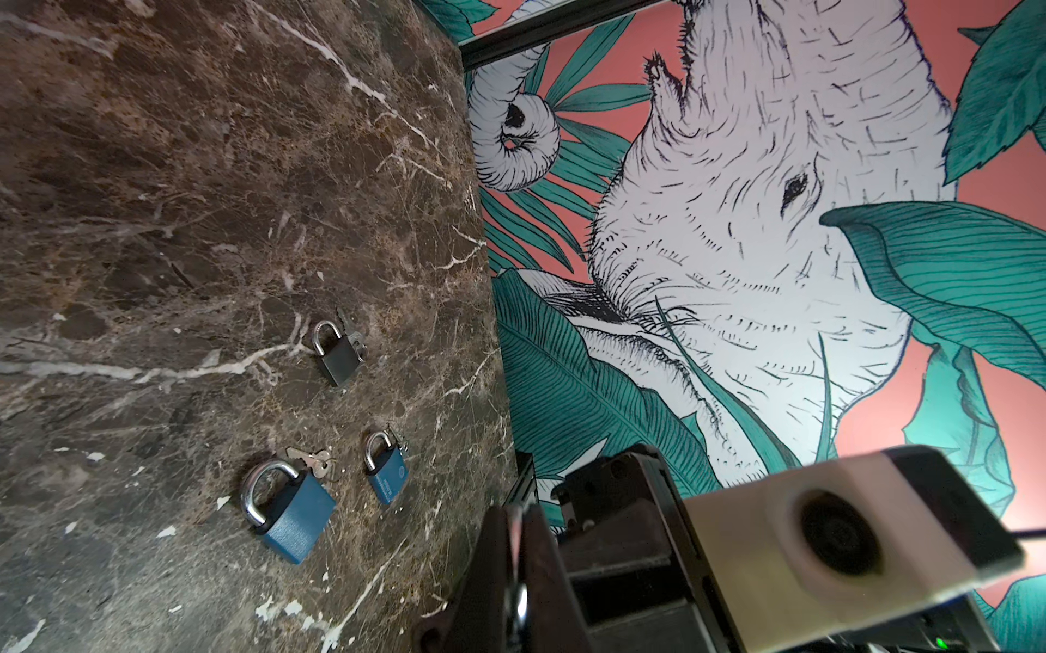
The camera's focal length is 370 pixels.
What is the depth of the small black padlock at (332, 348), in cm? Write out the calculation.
Real size ≈ 5.0 cm
Edge pixels: (317, 323), (350, 376)
Apparent size = √((350 − 317)² + (376 − 323)²) = 62 px
Distance from the camera = focal length × real size / apparent size = 370 × 5.0 / 62 = 29.8 cm
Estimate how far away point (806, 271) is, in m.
0.551
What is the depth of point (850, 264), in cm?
53.0
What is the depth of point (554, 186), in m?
0.665
